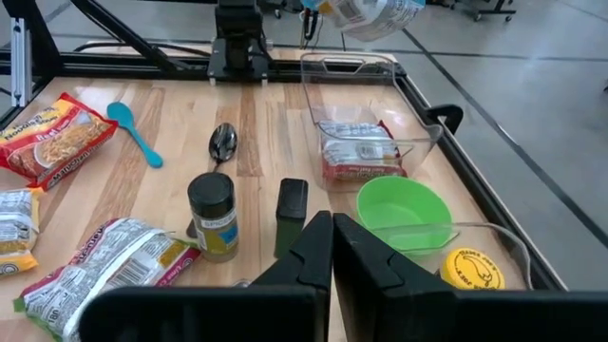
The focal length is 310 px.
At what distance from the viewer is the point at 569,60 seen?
346.8 cm

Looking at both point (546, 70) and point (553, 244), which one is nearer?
point (553, 244)

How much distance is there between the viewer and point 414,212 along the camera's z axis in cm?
43.1

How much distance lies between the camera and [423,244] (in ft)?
1.138

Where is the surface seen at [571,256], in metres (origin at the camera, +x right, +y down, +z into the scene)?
(1.332, 0.413, 1.529)

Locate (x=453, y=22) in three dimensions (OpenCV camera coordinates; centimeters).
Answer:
(202.2, -205.2, 416.3)

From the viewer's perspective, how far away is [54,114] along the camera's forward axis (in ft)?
1.468

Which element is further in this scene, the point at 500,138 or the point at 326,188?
the point at 500,138

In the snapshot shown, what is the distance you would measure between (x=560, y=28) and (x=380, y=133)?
5434mm

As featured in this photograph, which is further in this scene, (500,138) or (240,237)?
(500,138)

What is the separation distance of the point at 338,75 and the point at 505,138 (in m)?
2.100

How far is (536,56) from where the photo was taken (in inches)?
137.79

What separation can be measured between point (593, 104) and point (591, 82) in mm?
531

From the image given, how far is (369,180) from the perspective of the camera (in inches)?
17.84

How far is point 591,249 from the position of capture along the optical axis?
1571mm

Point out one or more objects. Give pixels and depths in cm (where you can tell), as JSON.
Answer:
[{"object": "dark box", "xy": [292, 218], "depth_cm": 31.5}, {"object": "held packet", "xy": [370, 14]}, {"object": "bowl", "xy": [404, 211], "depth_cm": 43.6}, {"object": "jar", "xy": [213, 214], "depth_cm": 29.7}]

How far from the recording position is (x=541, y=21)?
173.53 inches

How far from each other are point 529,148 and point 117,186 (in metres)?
2.563
